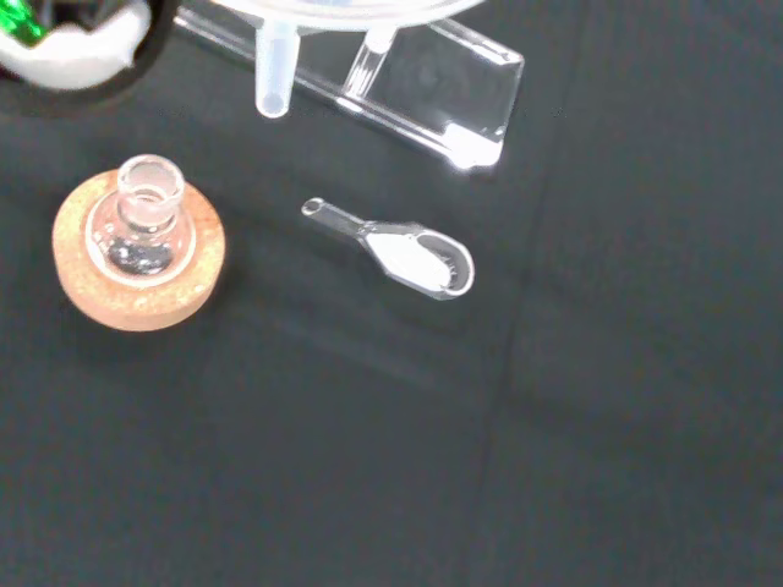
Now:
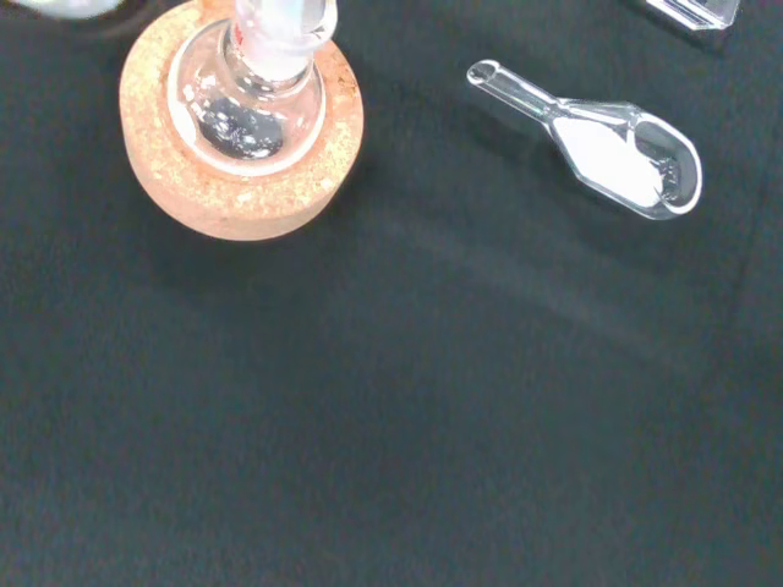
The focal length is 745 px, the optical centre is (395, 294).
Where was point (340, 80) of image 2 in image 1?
[207, 219]
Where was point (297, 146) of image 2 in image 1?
[177, 264]
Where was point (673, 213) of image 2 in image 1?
[452, 295]
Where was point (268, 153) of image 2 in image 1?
[158, 270]
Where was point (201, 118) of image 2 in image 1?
[106, 251]
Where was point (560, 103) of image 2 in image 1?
[369, 224]
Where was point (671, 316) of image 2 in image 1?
[461, 366]
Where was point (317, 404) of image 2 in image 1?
[200, 443]
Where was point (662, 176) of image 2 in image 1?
[446, 269]
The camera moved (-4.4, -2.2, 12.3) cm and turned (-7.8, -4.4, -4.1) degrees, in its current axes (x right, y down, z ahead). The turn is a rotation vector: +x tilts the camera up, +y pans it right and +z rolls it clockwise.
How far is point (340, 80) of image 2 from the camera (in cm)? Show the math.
Same point in image 1: (207, 219)
Lens distortion: small
Corrected for the turn = (207, 219) rotated by (7.8, 4.4, 4.1) degrees = (273, 105)
Parallax in x = 273 − 340 = -67 px
Pixels from centre = 273 − 395 = -122 px
Depth = (focal length × move right − pixels from centre × move ahead) / parallax = (745 × (-4.4) − (-122) × 12.3) / (-67) = (-3278 − (-1500.6)) / (-67) = -1777.4 / (-67) = 26.5 cm
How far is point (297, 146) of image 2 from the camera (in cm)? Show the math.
Same point in image 1: (177, 264)
Lens distortion: small
Corrected for the turn = (177, 264) rotated by (7.8, 4.4, 4.1) degrees = (241, 149)
Parallax in x = 241 − 297 = -56 px
Pixels from centre = 241 − 395 = -154 px
Depth = (focal length × move right − pixels from centre × move ahead) / parallax = (745 × (-4.4) − (-154) × 12.3) / (-56) = (-3278 − (-1894.2)) / (-56) = -1383.8 / (-56) = 24.7 cm
